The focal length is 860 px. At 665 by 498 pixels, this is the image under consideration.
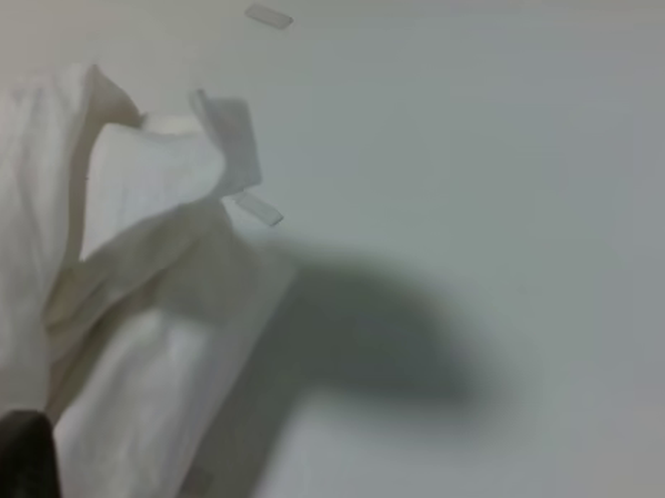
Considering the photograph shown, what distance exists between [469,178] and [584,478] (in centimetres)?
16.3

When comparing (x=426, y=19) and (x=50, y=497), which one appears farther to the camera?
(x=426, y=19)

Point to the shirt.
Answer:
(88, 334)

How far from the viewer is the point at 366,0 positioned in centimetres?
53.1

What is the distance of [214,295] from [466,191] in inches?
5.99

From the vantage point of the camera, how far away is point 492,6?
1.689 feet

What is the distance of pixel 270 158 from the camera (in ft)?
1.538

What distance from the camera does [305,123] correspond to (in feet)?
1.574

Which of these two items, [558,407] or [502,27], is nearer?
[558,407]

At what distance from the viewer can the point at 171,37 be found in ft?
1.750

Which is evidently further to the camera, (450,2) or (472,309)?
(450,2)

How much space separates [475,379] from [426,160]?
0.422 ft

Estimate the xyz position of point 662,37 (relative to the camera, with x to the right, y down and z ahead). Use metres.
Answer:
(0.185, -0.118, 0.483)

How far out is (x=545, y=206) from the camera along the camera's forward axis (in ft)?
1.406

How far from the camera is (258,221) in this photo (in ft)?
1.461

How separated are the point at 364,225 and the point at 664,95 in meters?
0.176

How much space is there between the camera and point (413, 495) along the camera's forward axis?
355 millimetres

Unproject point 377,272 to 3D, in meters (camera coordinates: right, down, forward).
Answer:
(0.022, 0.012, 0.418)
